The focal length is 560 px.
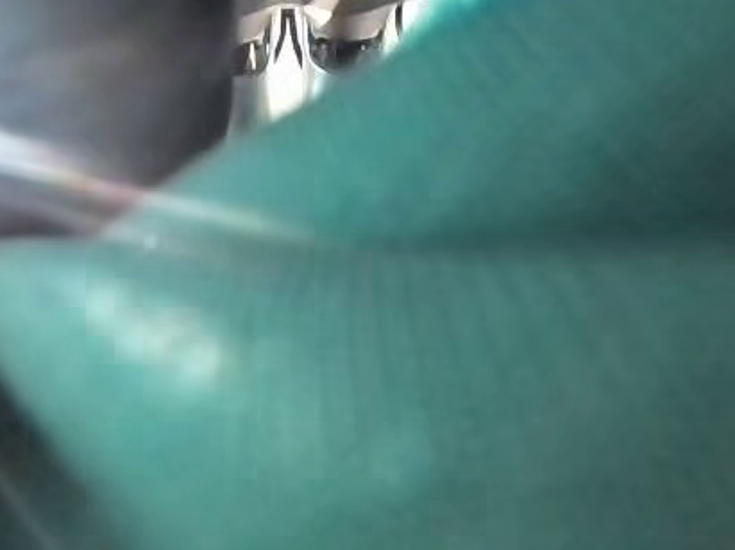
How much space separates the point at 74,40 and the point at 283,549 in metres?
0.065

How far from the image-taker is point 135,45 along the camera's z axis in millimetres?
71

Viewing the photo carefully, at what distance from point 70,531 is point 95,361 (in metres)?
0.014

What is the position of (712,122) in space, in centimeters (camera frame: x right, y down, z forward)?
(2.3, -1.0, 4.3)

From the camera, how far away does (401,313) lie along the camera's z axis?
0.133 feet

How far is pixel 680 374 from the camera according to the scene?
37 millimetres

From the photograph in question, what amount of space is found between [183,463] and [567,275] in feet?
0.100

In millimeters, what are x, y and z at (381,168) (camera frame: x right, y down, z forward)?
(1, -9, 46)

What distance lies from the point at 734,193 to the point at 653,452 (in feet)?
0.060

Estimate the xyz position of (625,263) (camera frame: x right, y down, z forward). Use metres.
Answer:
(0.017, -0.001, 0.040)

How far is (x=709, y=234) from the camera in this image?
0.041 m

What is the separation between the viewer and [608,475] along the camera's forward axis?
36 millimetres

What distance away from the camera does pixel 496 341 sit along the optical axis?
39 millimetres

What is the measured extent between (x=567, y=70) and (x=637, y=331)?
2.0 centimetres

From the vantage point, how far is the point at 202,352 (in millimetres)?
39

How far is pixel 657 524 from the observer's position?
1.37 inches

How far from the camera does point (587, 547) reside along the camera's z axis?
0.117 feet
